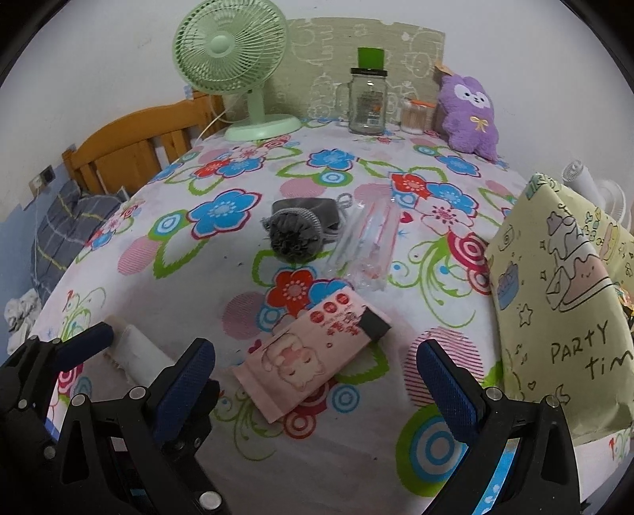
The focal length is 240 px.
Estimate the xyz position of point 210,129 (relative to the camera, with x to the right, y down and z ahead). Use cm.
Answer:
(-28.2, -38.4, 53.4)

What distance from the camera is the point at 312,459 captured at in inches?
3.83

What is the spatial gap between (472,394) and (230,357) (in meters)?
0.131

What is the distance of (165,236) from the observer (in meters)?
0.224

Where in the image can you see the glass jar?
(367,101)

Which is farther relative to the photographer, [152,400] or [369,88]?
[369,88]

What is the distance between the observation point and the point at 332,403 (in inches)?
4.67

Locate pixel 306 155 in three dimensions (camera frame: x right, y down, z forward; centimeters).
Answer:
(-1.3, -17.6, 34.2)

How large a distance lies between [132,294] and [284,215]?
0.504 feet

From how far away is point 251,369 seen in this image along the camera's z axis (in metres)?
0.127

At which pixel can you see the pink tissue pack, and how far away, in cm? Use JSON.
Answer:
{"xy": [317, 357], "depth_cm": 12.8}

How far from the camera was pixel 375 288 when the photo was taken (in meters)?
0.171

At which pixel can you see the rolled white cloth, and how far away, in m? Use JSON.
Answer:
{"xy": [139, 353], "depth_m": 0.122}

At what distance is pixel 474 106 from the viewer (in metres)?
0.332

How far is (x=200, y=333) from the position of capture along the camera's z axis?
14.9 centimetres

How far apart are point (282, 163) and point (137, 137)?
0.651 m

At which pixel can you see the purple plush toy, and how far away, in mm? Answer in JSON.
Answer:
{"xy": [472, 115], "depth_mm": 340}

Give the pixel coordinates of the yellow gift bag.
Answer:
(563, 309)

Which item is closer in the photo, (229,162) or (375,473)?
(375,473)

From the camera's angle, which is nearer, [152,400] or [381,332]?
[152,400]

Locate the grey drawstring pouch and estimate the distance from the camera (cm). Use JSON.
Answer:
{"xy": [297, 230], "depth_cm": 16.8}

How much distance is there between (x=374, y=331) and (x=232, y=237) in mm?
150

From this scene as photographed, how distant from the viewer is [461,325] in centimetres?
14.5
